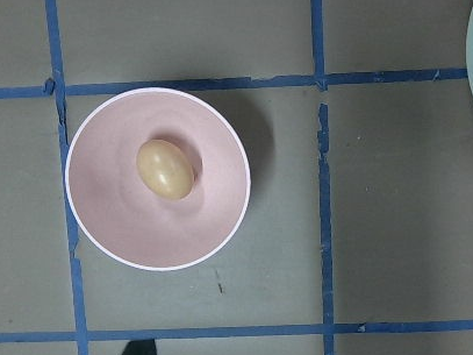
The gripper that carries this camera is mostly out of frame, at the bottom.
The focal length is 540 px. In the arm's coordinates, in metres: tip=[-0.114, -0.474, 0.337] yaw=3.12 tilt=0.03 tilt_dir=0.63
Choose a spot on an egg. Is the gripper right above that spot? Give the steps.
Egg: at (163, 167)
Spot straight below the gripper: (299, 173)
Offset right in the picture: about -0.119 m
Offset up in the picture: about 0.011 m
Picture right, in the arm's axes = (cos(yaw), sin(yaw)) = (cos(3.12), sin(3.12)) = (-1.000, 0.022)
Picture up, in the arm's axes = (-sin(yaw), cos(yaw)) = (-0.022, -1.000)
Move = offset right * picture right + offset up * picture up = -0.119 * (-1.000, 0.022) + 0.011 * (-0.022, -1.000) = (0.119, -0.014) m
Goal = tip + move = (-0.114, -0.474) + (0.119, -0.014) = (0.005, -0.488) m
Distance to move = sqrt(0.119^2 + (-0.014)^2) = 0.120 m
Lined up (within 0.02 m)? 0.120 >= 0.02, so no
